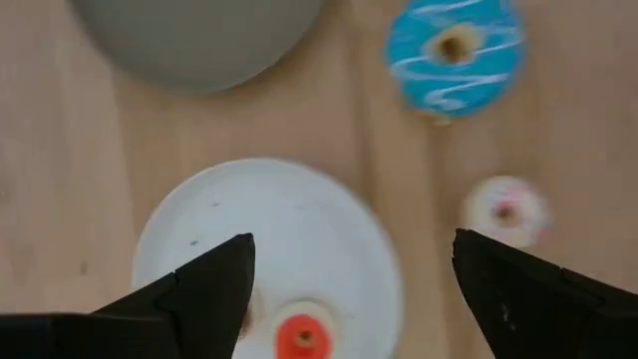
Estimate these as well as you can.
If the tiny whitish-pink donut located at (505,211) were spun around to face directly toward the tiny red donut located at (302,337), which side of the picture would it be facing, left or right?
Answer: left
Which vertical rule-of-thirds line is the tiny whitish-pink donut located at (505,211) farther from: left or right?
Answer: left
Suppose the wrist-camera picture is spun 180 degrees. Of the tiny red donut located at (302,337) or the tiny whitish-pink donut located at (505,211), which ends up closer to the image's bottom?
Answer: the tiny whitish-pink donut
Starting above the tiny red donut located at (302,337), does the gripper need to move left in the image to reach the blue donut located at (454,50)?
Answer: no
